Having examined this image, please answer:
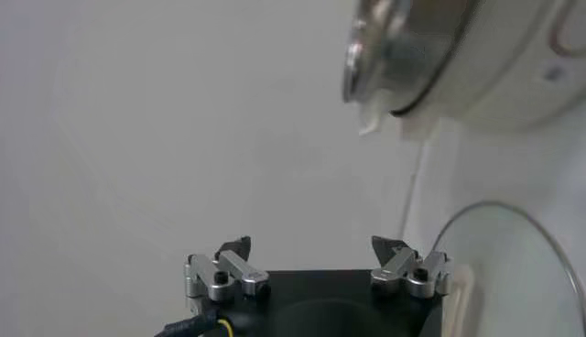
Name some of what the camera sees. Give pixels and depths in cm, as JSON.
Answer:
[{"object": "steamer", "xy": [403, 46], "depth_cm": 27.5}]

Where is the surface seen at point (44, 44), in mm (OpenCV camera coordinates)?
(-530, -267, 627)

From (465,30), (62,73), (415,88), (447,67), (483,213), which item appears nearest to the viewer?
(465,30)

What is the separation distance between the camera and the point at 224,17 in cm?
63.8

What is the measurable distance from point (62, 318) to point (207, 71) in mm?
630

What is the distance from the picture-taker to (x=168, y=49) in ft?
2.091

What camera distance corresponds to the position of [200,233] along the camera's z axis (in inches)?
25.97

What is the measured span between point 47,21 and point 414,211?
86.6 cm

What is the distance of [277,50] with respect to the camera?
25.41 inches

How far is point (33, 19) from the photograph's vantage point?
62.4cm

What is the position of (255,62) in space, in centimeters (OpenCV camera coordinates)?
(-8.6, -23.3, 64.5)

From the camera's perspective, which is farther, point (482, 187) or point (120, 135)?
point (120, 135)

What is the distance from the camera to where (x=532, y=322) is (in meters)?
0.301

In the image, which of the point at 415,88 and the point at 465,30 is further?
the point at 415,88

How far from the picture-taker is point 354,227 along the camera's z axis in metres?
0.666

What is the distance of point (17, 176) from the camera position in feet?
2.102

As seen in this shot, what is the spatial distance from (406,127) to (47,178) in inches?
28.78

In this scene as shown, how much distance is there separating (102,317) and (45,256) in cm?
18.1
